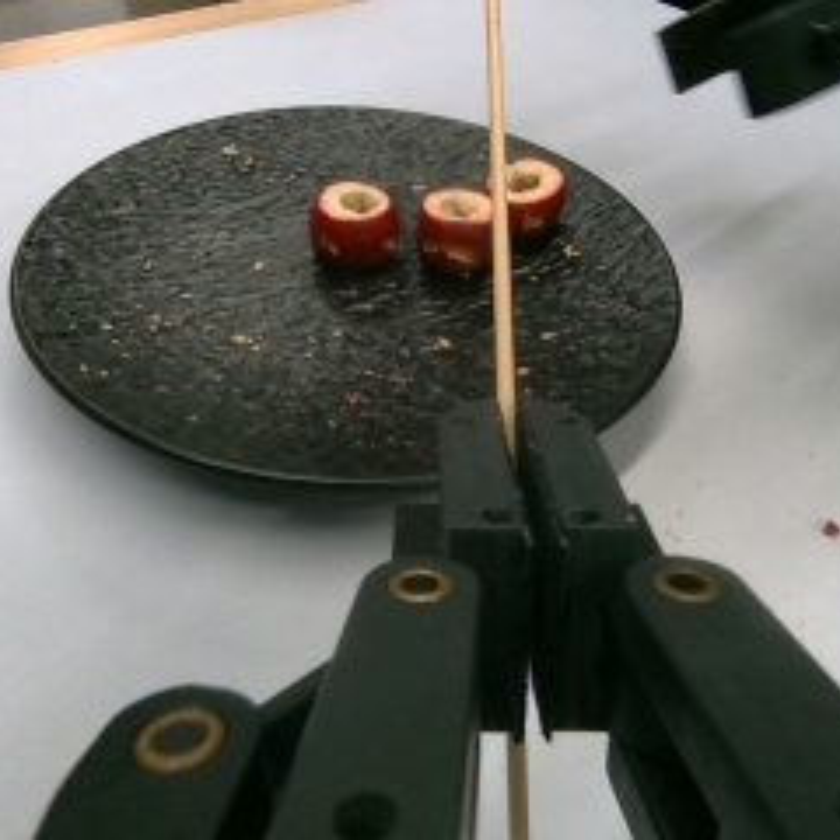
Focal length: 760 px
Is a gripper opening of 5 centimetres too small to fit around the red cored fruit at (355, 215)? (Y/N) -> N
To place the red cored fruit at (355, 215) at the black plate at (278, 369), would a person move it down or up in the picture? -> down
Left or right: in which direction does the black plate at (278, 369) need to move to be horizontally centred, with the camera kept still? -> right
